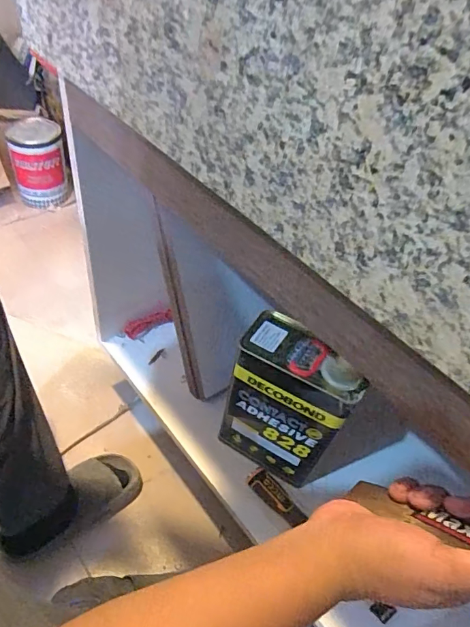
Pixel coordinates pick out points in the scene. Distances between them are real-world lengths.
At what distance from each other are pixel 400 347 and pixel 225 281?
17.76 inches

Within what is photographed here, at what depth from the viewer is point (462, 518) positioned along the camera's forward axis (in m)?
0.321

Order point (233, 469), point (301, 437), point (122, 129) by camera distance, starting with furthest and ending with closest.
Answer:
point (233, 469) → point (301, 437) → point (122, 129)

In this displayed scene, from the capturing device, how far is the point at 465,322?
25.5 centimetres

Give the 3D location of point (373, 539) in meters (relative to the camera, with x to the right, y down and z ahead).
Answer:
(0.087, 0.145, 0.280)

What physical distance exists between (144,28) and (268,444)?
520 millimetres

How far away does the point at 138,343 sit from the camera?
89.4 cm

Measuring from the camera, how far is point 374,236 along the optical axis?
28.1cm

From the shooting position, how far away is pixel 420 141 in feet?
0.809

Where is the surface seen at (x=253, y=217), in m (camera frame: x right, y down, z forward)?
(0.010, -0.063, 0.357)

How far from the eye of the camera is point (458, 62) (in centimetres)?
22.4

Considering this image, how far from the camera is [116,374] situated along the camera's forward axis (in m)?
1.017

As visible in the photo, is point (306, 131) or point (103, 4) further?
point (103, 4)

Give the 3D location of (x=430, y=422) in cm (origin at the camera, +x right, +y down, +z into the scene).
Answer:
(13.5, 8.1, 33.3)

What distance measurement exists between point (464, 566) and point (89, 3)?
0.503 metres

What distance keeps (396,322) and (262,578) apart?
177 millimetres

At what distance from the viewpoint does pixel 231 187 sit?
364mm

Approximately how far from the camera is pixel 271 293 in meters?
0.424

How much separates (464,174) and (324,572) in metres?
0.224

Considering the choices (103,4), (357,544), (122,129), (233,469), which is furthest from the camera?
(233,469)

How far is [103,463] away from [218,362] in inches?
11.57

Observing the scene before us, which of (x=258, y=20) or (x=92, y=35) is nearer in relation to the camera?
(x=258, y=20)

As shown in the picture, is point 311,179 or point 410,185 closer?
point 410,185
